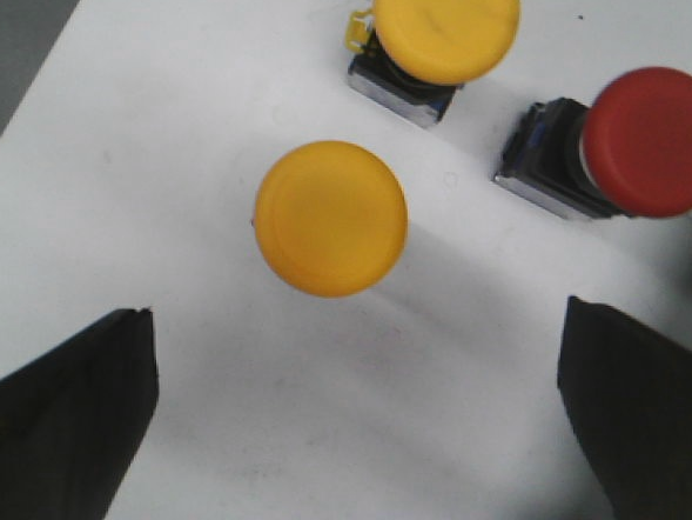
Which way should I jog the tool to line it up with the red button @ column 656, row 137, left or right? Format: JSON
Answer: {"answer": "right"}
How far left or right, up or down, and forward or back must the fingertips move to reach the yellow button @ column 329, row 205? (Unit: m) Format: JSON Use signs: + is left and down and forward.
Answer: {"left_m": 0.006, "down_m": -0.024, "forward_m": 0.036}
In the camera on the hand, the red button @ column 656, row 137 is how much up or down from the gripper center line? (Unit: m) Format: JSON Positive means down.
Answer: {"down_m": -0.038}
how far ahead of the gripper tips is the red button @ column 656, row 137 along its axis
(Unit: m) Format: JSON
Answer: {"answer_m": 0.048}
